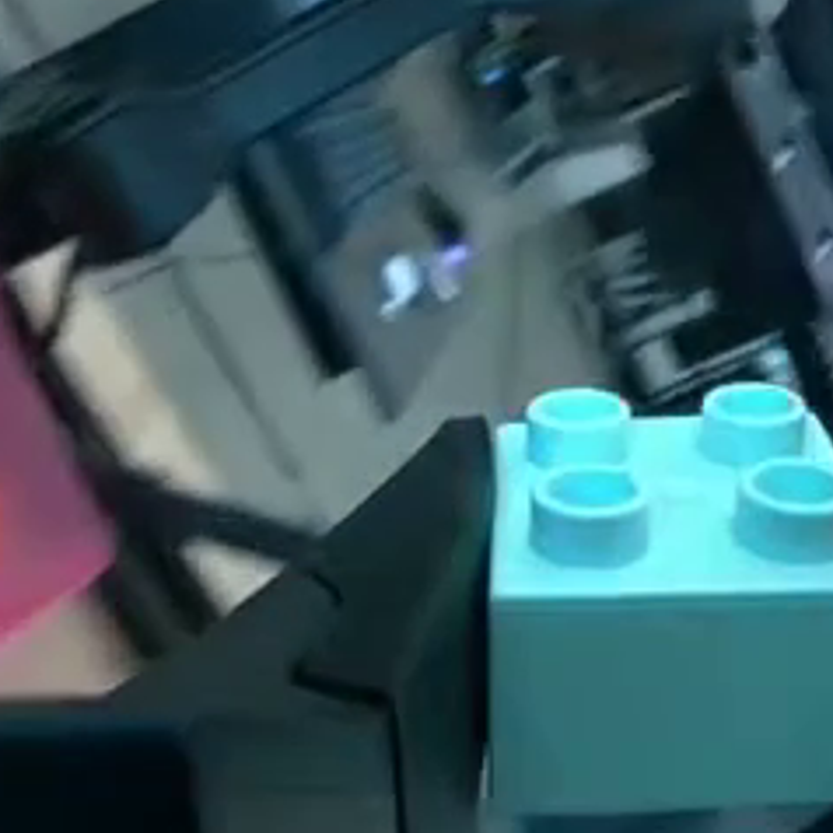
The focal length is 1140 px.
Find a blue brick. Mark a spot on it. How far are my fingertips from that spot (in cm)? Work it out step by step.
Where the fingertips would meet: at (678, 460), depth ≈ 11.0 cm
Blue brick: at (698, 589), depth ≈ 8.1 cm
Ahead = object depth - fingertip depth = 8.1 - 11.0 = -2.9 cm
Right of the fingertips ≈ -0.1 cm
Down from the fingertips ≈ 0.4 cm
Distance = √(ahead² + right² + down²) = √((-2.9)² + (-0.1)² + 0.4²) = 2.9 cm
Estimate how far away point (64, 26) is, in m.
2.76
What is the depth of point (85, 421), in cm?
64.6
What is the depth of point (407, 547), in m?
0.08
